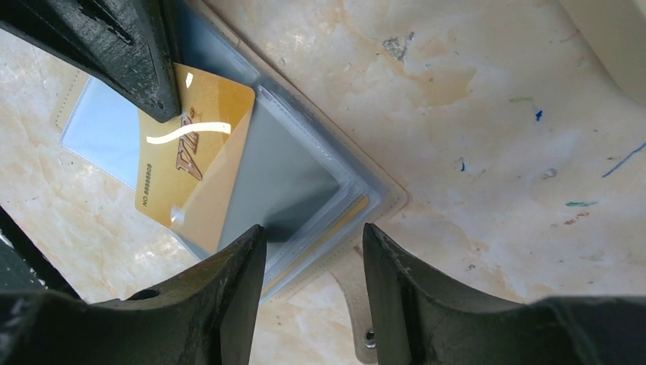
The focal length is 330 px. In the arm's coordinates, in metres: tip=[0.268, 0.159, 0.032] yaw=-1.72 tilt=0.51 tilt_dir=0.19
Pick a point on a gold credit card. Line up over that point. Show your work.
Gold credit card: at (190, 167)
Where the gripper would land: (315, 227)
Offset right in the picture ≈ -0.060 m
Offset up in the picture ≈ 0.024 m
Picture right, in the arm's axes = (cos(yaw), sin(yaw)) = (cos(-1.72), sin(-1.72)) = (-0.149, -0.989)
Picture up, in the arm's axes = (-sin(yaw), cos(yaw)) = (0.989, -0.149)
Move = offset right * picture right + offset up * picture up = -0.060 * (-0.149, -0.989) + 0.024 * (0.989, -0.149) = (0.033, 0.056) m
New position = tip + move = (0.268, 0.159) + (0.033, 0.056) = (0.301, 0.215) m
Length of the move = sqrt(0.033^2 + 0.056^2) = 0.065 m
Lined up before moving (within 0.02 m)? 0.065 >= 0.02, so no
